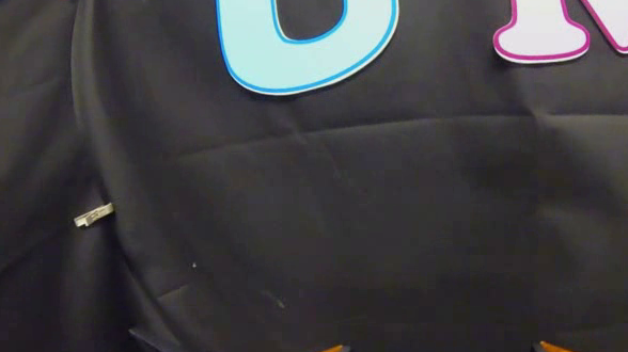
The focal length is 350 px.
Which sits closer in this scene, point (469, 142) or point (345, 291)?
point (469, 142)

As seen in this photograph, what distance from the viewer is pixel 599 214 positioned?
0.330m

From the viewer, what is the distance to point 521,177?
0.369m

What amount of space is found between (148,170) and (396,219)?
1.683ft

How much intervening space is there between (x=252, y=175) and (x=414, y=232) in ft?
0.872

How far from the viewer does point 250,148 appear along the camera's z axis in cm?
53.2

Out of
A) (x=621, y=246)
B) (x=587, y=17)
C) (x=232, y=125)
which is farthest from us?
(x=232, y=125)

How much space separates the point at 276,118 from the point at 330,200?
0.154 m

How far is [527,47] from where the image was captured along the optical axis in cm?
32.3

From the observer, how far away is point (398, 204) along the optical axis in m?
0.455

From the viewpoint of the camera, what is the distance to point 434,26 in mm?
365

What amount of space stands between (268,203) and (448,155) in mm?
287

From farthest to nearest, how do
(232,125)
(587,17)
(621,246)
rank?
1. (232,125)
2. (621,246)
3. (587,17)

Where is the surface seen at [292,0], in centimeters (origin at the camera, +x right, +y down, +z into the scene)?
(-5.4, -27.5, 43.4)

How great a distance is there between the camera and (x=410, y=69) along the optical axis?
394mm

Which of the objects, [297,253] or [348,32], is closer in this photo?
[348,32]

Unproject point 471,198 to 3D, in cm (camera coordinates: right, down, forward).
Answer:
(19.6, 3.2, 40.7)

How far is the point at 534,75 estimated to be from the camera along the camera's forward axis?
0.328m

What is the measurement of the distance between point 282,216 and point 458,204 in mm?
269

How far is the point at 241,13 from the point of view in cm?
47.4

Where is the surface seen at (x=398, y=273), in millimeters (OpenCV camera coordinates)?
(121, 167, 490)

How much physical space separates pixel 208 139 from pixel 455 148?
387 mm
